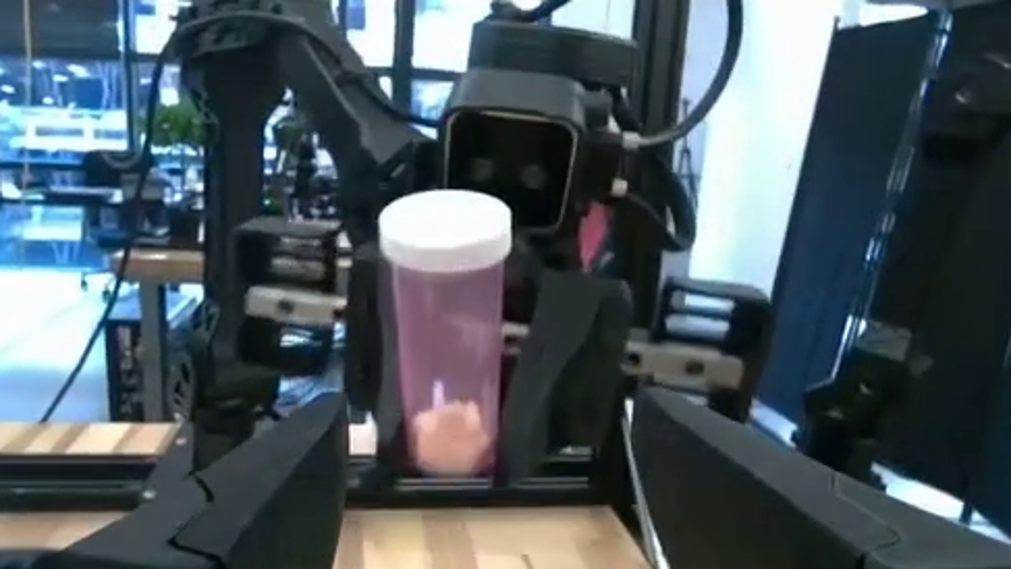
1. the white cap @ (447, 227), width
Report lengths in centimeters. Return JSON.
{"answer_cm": 2.6}
